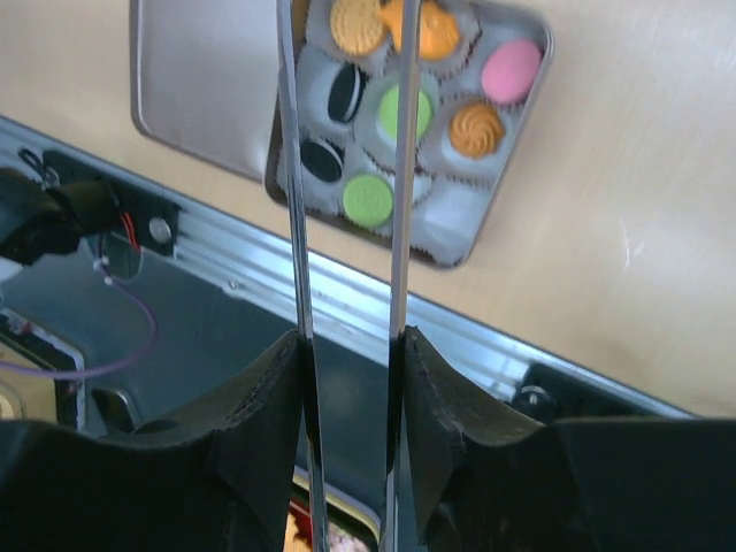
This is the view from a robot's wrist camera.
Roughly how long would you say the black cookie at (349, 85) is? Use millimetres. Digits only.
43
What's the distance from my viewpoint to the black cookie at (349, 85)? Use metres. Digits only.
0.353
